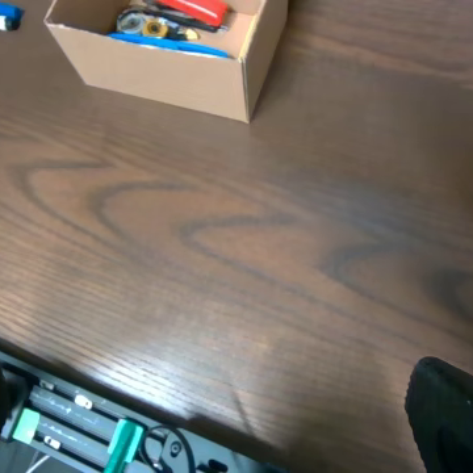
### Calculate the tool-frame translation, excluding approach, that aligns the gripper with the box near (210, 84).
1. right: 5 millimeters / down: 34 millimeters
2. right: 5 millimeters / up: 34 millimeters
2

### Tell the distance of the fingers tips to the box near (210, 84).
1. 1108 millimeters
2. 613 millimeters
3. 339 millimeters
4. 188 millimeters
3

